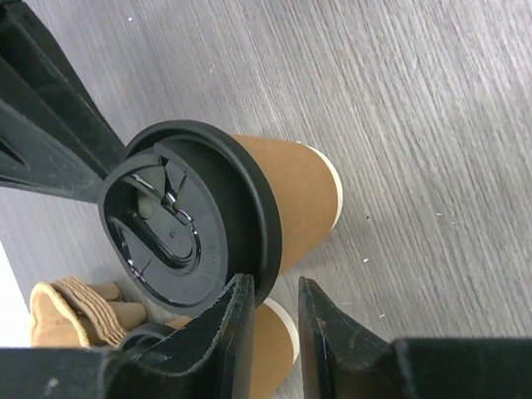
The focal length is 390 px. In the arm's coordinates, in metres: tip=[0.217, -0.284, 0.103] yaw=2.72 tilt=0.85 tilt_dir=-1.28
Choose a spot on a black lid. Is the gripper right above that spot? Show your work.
Black lid: pixel (188, 206)
Going straight down, the gripper lands at: (279, 283)
Error right in the image ≈ -0.028 m
Error up in the image ≈ 0.030 m
Image right, in the arm's axes = (cos(yaw), sin(yaw)) = (cos(2.72), sin(2.72)) = (-0.912, 0.409)
Image up, in the arm's axes = (-sin(yaw), cos(yaw)) = (-0.409, -0.912)
Move = error right · image right + error up · image up = -0.028 · (-0.912, 0.409) + 0.030 · (-0.409, -0.912) = (0.013, -0.039) m
Target = tip + move = (0.217, -0.284) + (0.013, -0.039) = (0.230, -0.323) m
Length of the move = √(0.013² + (-0.039)²) = 0.041 m
Lined up (within 0.02 m)? 0.041 ≥ 0.02, so no
